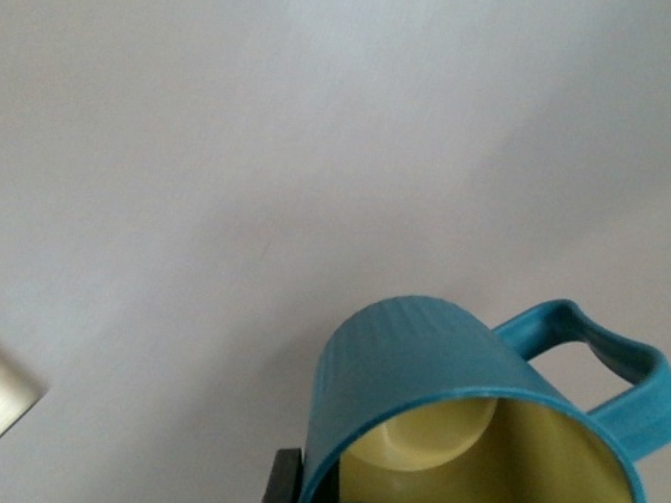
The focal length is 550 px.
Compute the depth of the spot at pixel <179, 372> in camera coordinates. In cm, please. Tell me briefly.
Relative to the camera, the spot at pixel <179, 372> sits at a depth of 35.9cm.

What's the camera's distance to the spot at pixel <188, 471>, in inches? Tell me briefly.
Looking through the camera, the spot at pixel <188, 471> is about 14.8in away.

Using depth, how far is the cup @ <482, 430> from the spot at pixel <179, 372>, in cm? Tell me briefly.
Going straight from the cup @ <482, 430> to the spot at pixel <179, 372> covers 22.2cm.

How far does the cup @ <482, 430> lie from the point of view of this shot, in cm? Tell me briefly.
From the lens, the cup @ <482, 430> is about 20.6cm away.

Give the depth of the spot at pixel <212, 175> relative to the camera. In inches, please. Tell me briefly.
From the lens, the spot at pixel <212, 175> is about 13.0in away.

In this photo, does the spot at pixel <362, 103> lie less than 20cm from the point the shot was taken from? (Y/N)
N.

